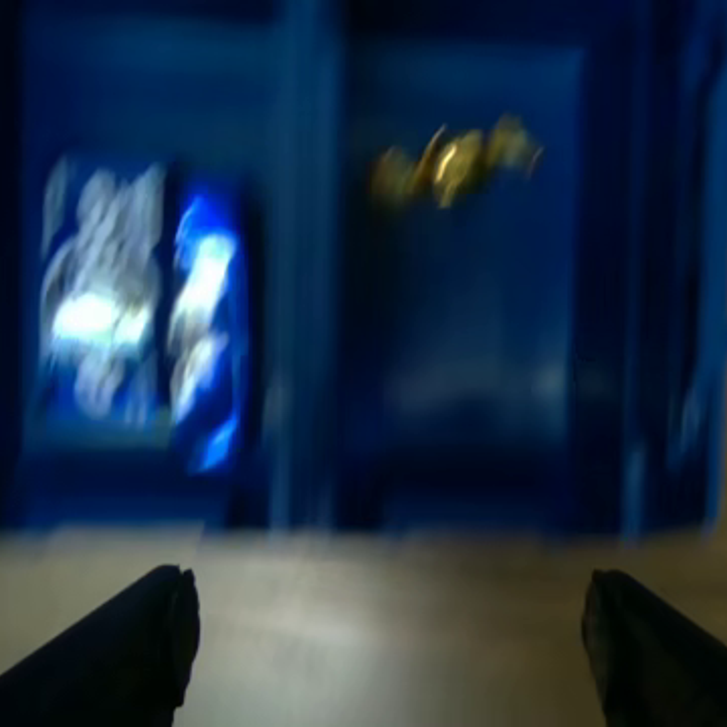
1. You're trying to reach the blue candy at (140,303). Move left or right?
Left
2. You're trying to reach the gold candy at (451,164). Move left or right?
Right
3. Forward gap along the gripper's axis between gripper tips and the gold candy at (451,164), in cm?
14.9 cm
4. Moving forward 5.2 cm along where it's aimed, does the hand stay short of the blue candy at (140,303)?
Yes
